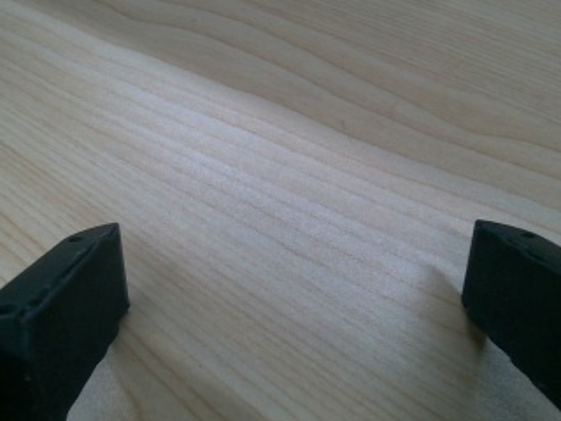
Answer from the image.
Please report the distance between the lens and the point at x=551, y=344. 67 mm
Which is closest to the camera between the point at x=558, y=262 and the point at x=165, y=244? the point at x=558, y=262
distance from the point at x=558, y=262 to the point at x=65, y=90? 145 mm
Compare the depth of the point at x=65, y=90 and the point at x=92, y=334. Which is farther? the point at x=65, y=90
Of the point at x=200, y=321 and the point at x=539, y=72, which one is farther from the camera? the point at x=539, y=72
